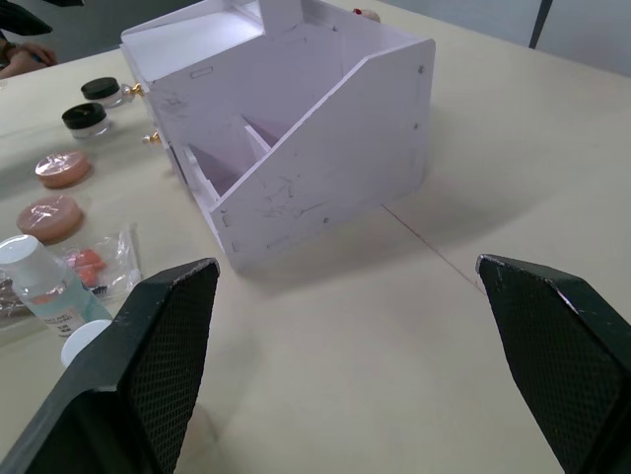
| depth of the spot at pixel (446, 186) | 13 in. |
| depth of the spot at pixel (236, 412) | 9 in. |
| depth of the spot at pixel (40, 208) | 15 in. |
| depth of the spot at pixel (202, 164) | 14 in. |
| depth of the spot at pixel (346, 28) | 14 in. |
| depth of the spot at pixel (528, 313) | 3 in. |
